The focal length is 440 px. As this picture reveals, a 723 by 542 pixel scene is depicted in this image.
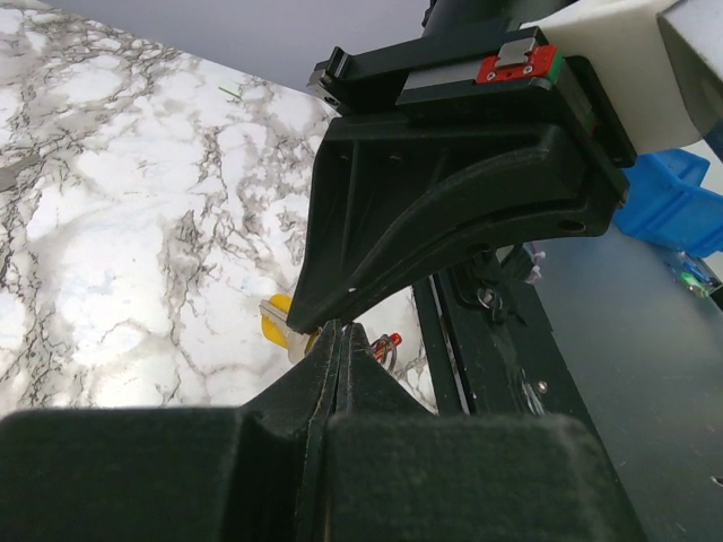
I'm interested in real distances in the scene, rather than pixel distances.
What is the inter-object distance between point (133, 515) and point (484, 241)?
0.138m

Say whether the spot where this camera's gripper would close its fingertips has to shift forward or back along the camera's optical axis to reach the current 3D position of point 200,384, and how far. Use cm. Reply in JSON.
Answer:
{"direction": "forward", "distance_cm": 13.1}

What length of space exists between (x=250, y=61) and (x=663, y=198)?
0.633 meters

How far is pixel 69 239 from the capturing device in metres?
0.312

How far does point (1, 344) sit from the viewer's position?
0.820 ft

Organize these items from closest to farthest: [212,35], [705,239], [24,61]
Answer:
[24,61] < [212,35] < [705,239]

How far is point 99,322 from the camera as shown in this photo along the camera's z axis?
0.282 metres

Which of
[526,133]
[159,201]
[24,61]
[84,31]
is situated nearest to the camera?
[526,133]

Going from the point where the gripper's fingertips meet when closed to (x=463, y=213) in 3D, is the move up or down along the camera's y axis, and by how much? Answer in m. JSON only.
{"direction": "up", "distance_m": 0.038}

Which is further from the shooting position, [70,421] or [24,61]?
[24,61]

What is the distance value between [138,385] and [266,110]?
1.260 feet

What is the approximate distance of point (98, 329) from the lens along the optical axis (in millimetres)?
278

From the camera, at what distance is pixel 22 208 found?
12.38 inches

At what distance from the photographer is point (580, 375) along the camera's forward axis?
433 millimetres

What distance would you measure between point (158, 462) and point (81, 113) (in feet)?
1.571

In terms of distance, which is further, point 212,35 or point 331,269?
point 212,35

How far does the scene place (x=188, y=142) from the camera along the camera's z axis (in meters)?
0.439

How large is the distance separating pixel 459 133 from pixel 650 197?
68.5cm

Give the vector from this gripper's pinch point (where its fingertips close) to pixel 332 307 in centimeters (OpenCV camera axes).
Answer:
(-0.6, -0.7, 2.1)

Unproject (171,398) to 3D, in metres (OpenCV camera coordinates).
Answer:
(-0.118, 0.074, 0.268)

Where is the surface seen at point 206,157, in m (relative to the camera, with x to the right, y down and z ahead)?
(-0.156, -0.117, 0.434)

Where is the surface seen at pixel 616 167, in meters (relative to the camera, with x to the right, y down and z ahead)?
(0.078, -0.034, 0.136)

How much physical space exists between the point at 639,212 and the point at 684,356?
0.824 feet

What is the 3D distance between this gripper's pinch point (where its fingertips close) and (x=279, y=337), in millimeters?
60

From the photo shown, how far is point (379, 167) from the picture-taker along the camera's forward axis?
0.551ft

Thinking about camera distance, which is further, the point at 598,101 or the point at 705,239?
the point at 705,239

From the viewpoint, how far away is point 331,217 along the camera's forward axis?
184 mm
